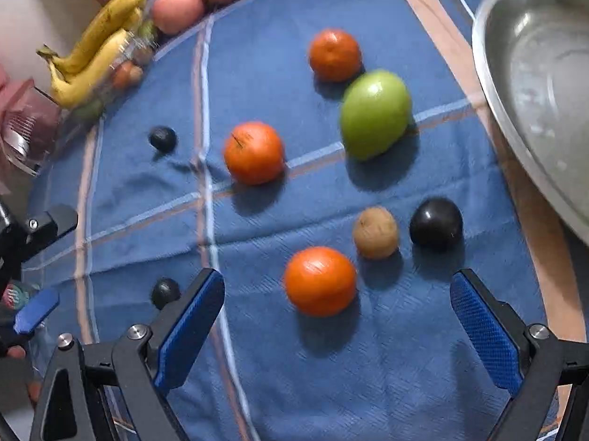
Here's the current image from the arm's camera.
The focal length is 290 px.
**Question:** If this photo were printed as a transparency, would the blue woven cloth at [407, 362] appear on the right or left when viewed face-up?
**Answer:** right

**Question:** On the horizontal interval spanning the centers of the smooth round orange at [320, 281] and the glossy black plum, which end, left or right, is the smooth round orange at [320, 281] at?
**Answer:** left

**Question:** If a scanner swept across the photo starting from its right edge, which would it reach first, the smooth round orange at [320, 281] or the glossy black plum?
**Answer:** the glossy black plum

